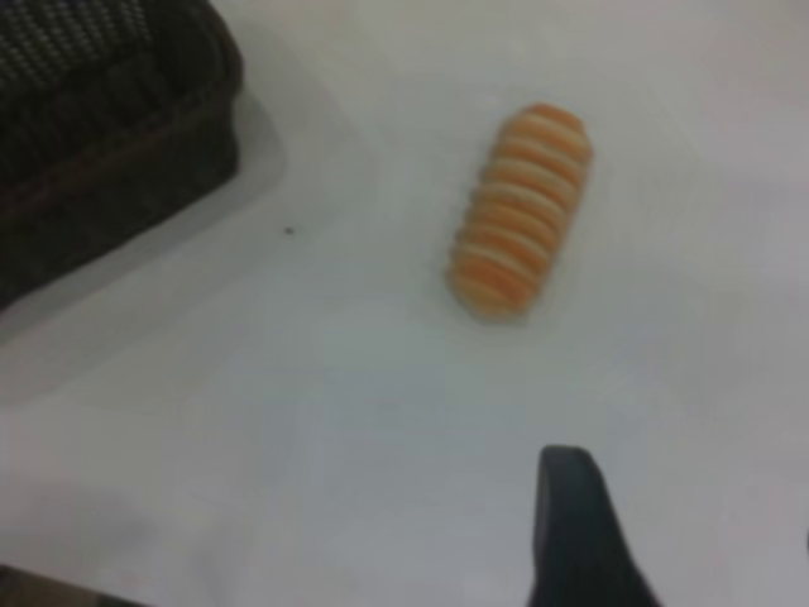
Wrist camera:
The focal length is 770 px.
<question>What's the actual width across the bread at pixel (x=521, y=209)? [inches]</question>
<answer>Looks like 2.5 inches.</answer>
<question>How much distance separates the camera from the bread at pixel (x=521, y=209)? [inches]</question>
<answer>Roughly 18.3 inches.</answer>
